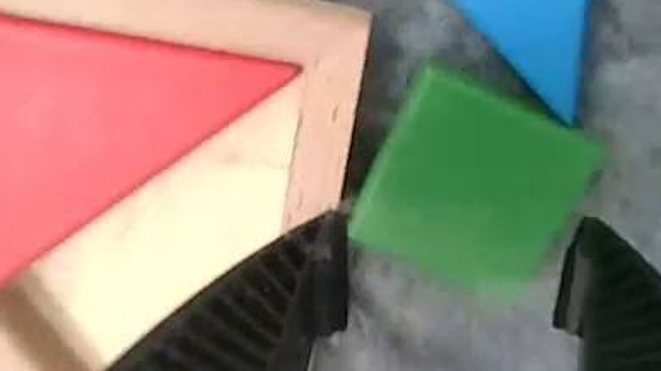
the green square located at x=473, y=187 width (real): 3.5 cm
